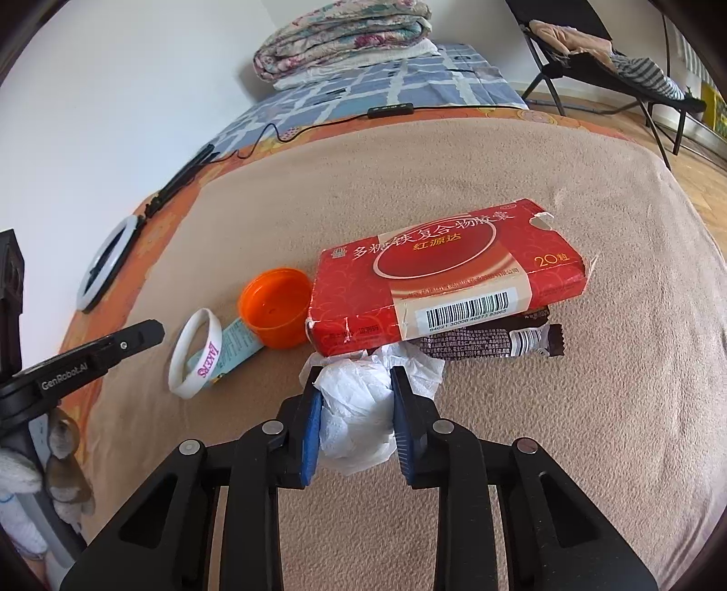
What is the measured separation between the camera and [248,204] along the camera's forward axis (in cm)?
27.9

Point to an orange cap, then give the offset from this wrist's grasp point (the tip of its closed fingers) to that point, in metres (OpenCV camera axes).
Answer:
(277, 307), offset (-0.049, -0.034, 0.033)

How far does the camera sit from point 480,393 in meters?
0.120

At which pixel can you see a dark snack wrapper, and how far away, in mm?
(495, 343), 112 mm

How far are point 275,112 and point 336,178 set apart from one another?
623mm

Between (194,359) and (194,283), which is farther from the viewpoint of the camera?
(194,283)

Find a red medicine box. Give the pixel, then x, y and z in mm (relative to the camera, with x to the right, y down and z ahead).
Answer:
[435, 272], at (34, -13, 119)

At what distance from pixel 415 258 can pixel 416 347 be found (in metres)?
0.043

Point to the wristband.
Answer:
[193,358]

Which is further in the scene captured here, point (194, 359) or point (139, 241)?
point (139, 241)

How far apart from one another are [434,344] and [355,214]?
0.435 ft

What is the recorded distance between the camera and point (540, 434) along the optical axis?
0.099m

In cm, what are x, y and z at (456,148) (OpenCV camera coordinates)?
(9.4, -14.5, 22.5)

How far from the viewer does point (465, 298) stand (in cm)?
10.6

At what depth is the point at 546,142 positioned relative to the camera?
201 mm

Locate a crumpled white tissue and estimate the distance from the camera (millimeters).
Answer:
[358,409], 101 millimeters

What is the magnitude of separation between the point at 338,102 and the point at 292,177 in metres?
0.405

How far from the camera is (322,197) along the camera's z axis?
0.790 ft

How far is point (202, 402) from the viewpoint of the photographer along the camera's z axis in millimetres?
162

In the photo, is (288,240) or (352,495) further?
(288,240)

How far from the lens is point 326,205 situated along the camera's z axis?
9.13 inches

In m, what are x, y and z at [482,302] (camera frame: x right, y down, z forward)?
(0.050, 0.000, 0.105)
